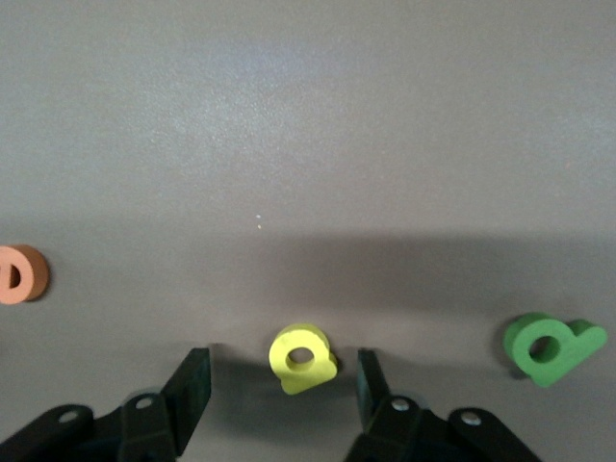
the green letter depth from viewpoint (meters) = 0.14
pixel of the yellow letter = (303, 358)
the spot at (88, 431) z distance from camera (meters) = 0.10
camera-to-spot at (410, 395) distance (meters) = 0.15
